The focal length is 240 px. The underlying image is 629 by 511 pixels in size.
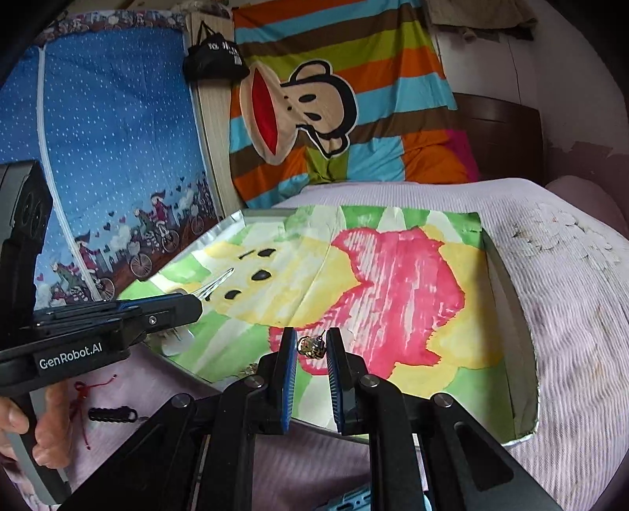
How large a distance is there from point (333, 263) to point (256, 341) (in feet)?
0.392

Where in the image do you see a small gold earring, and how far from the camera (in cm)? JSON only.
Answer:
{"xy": [311, 348], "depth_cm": 11.3}

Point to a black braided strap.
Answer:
[112,414]

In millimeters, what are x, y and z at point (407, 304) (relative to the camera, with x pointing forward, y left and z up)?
(201, -86, -26)

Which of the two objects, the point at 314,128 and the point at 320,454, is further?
the point at 314,128

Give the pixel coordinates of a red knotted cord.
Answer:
(81, 387)

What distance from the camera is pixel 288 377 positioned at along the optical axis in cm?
8.2

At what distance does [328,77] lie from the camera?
104.7 centimetres

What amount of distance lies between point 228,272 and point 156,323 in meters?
0.164

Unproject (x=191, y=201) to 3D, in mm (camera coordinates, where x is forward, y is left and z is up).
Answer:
(950, 528, 323)

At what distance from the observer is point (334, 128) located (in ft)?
3.709

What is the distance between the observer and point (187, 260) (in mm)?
276

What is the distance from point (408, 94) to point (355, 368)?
1.374m

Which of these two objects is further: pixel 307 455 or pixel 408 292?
pixel 408 292

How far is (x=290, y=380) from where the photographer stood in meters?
0.084

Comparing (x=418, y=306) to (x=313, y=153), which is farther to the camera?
(x=313, y=153)

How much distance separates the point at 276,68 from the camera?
103.3 centimetres

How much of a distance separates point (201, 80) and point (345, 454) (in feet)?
4.763

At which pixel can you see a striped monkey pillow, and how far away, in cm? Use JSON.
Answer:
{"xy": [334, 118], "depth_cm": 111.9}

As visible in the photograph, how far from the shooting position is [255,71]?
1.002 metres

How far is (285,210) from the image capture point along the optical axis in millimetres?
331
